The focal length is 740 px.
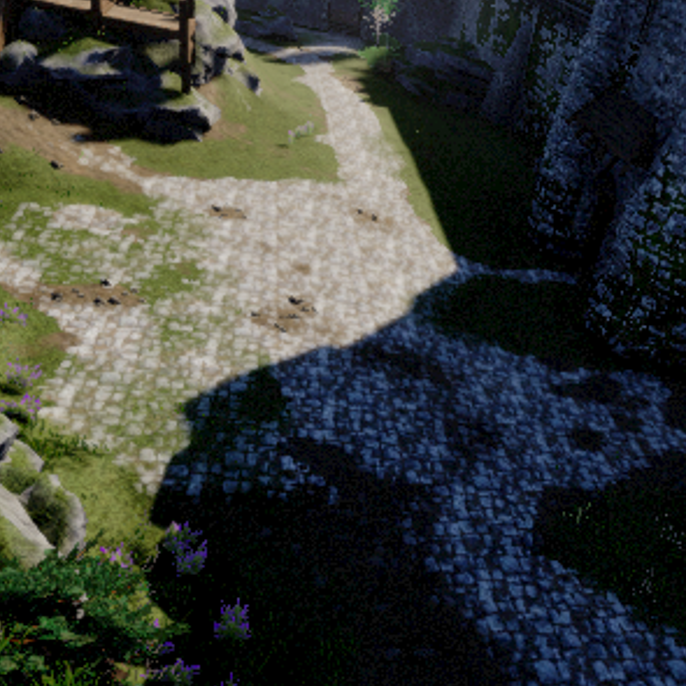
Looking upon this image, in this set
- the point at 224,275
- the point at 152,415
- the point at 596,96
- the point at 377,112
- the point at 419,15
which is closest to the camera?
the point at 152,415

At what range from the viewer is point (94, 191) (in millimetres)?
28046

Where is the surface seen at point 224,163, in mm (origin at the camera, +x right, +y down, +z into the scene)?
(-4304, -6678, 33183)

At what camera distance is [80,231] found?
2536 centimetres

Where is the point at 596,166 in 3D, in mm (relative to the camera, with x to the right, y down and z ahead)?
(9777, -6538, 28947)

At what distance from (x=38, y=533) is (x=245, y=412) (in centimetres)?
684

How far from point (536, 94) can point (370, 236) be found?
2304 centimetres

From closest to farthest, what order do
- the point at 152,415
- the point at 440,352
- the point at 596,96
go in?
the point at 152,415 → the point at 440,352 → the point at 596,96

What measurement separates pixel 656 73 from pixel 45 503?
22.5 meters

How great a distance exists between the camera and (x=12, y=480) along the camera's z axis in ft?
39.7

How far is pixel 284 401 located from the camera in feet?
60.3

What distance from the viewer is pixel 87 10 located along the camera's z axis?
3257cm

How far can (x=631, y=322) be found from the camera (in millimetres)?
23573

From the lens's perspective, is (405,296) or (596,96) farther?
(596,96)

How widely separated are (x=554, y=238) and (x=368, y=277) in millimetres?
9713

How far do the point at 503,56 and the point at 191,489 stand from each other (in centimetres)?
4639

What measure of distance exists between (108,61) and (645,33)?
1933cm

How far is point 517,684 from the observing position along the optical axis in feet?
38.6

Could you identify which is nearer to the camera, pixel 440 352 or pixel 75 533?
pixel 75 533

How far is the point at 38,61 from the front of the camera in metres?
31.2

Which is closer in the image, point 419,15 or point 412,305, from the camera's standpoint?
point 412,305

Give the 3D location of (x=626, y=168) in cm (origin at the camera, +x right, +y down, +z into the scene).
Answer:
(907, -538, 2389)

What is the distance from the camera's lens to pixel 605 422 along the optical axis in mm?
20069
